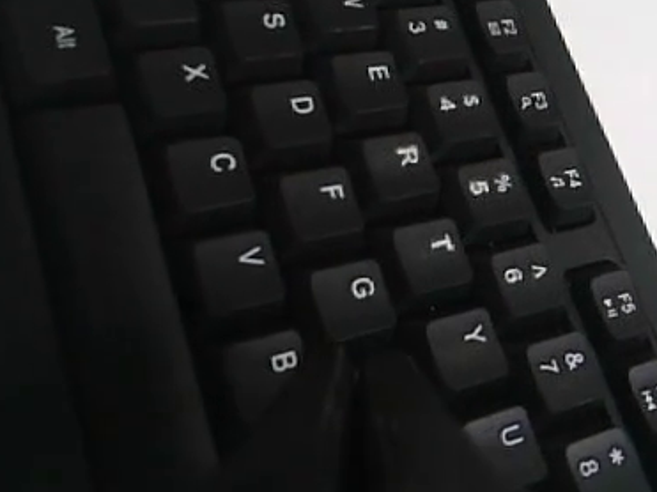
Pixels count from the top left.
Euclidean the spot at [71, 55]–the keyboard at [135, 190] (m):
0.027
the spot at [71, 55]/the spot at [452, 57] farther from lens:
spot at [452, 57]
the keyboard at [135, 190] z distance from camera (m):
0.151
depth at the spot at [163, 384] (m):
0.142
